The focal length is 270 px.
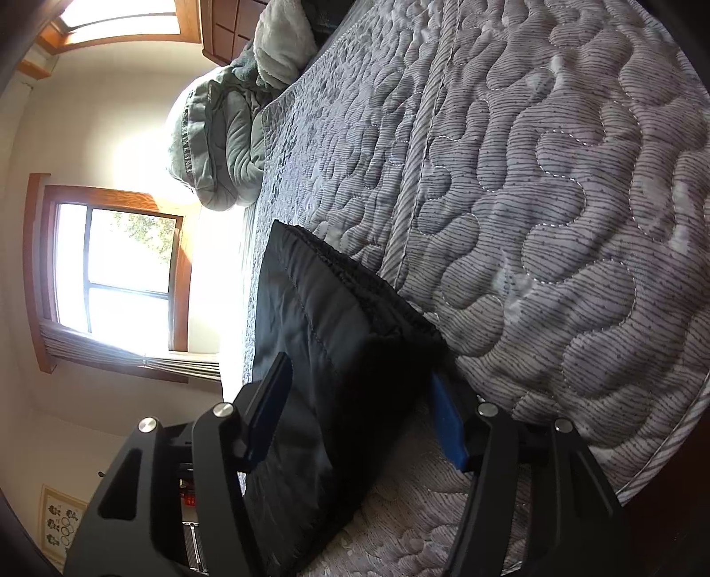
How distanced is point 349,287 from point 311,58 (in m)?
0.68

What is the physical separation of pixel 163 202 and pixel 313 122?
6.655 ft

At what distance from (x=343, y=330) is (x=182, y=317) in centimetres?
242.4

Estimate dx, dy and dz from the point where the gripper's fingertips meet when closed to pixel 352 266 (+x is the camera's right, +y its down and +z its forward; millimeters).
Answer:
(-4, -50, 31)

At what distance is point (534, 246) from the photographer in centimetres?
7.4

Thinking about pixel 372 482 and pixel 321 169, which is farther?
pixel 321 169

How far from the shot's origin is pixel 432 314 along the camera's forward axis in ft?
0.40

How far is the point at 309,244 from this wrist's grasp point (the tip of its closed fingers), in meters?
0.09

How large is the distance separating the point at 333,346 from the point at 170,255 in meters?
2.40

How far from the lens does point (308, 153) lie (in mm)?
297

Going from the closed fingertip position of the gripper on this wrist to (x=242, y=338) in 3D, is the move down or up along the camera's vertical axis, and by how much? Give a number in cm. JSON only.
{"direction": "down", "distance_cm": 14.9}

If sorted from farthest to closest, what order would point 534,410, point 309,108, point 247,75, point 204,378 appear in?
1. point 204,378
2. point 247,75
3. point 309,108
4. point 534,410

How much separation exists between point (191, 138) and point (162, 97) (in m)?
1.55

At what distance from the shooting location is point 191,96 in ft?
2.04

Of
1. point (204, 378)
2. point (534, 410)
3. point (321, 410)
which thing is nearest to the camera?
point (534, 410)

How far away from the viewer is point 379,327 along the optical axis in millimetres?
95

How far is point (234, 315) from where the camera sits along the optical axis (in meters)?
1.27

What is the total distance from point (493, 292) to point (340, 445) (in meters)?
0.09

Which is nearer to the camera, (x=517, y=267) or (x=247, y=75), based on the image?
(x=517, y=267)

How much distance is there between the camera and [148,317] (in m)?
1.93

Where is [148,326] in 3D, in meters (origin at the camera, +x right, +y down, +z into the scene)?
(-1.912, 0.330, 1.950)

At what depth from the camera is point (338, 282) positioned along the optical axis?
12.5 cm

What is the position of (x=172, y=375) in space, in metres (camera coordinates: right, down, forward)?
(-1.769, 0.814, 2.087)

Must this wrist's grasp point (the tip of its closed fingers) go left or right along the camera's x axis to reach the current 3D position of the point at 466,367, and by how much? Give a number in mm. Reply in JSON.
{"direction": "right", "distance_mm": 41}

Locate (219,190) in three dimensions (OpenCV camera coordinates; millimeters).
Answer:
(-493, -358, 840)

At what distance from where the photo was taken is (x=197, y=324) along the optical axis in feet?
6.77
